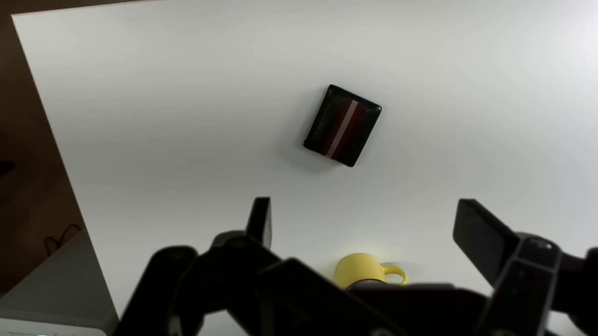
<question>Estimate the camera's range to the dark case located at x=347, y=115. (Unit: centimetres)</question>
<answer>Estimated at 52.0 cm.</answer>
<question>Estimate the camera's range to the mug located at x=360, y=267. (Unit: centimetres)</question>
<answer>Estimated at 59.0 cm.</answer>
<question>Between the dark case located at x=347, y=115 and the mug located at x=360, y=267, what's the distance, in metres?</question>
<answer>Estimated: 0.262 m.</answer>
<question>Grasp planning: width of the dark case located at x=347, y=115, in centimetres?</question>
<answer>I'd estimate 8.6 cm.</answer>
